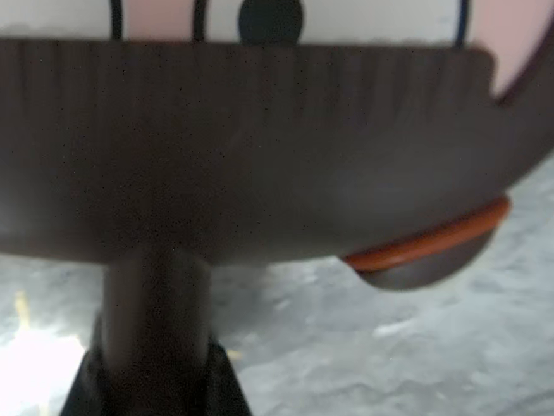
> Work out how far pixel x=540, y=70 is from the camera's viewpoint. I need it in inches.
Looks like 3.0 inches.
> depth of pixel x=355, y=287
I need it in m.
Estimated at 0.106 metres.
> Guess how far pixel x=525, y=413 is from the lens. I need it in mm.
Somewhere near 131 millimetres.
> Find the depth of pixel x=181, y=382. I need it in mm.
Pixel x=181, y=382 sits about 72 millimetres away.
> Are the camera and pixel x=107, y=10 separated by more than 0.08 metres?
no
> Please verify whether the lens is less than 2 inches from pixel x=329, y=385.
no
